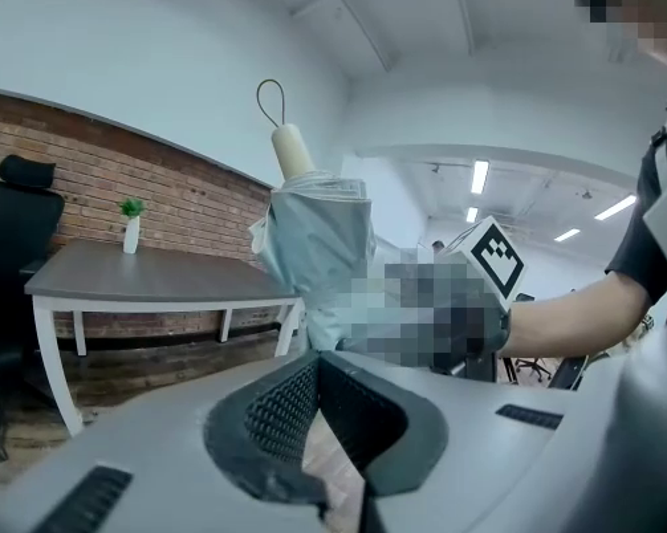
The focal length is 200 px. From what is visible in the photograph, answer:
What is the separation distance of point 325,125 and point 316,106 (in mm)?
220

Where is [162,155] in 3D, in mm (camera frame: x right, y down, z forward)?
(-1086, -704, 918)

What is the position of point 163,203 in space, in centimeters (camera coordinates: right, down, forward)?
(-110.7, -40.6, 102.1)

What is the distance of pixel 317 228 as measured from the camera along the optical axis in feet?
0.478

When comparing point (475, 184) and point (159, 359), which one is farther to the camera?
point (475, 184)

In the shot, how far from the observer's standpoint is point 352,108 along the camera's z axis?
1.969m

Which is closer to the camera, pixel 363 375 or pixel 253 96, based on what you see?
pixel 363 375

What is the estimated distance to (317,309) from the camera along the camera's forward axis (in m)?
0.156

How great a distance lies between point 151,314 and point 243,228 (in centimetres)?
99.0

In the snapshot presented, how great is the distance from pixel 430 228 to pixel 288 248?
645.9cm

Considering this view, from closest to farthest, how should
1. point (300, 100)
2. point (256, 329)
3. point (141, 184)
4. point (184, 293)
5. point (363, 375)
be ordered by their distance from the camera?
point (363, 375), point (184, 293), point (141, 184), point (300, 100), point (256, 329)

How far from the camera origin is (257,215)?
166.1cm

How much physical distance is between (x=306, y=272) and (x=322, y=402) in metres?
0.091

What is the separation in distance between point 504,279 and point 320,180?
172 mm

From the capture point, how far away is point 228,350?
153.2cm

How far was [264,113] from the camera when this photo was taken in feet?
3.972

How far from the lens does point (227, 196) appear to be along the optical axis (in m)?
1.388

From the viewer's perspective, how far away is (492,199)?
387.6 cm

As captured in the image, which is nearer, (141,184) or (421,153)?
(141,184)

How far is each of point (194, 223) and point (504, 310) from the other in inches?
63.61

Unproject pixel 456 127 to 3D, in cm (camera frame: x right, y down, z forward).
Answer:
(109.3, -118.8, 138.3)

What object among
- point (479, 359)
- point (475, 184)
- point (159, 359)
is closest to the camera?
point (479, 359)

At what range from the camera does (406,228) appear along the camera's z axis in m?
4.727
